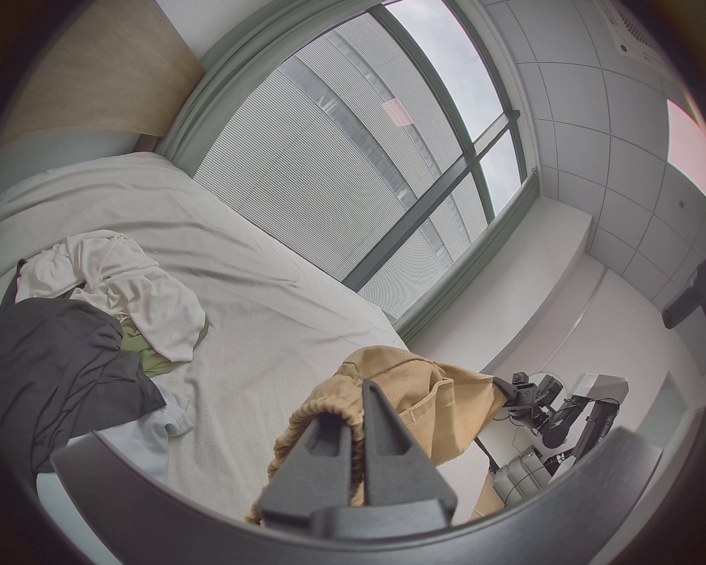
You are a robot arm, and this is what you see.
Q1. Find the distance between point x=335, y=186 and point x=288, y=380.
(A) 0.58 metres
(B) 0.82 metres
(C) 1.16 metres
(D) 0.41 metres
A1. C

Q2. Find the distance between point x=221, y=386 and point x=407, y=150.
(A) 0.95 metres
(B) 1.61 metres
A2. B

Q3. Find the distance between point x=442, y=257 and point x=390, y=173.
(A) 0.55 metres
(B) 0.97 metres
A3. B

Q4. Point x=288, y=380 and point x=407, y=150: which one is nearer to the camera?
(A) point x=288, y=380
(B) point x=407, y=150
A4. A

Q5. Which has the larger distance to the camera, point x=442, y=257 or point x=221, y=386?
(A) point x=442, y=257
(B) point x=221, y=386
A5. A

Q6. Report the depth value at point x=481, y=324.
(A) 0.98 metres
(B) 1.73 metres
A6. B

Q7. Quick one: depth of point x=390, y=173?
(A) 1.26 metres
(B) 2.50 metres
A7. A

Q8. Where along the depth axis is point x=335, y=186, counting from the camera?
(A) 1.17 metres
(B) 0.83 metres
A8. A

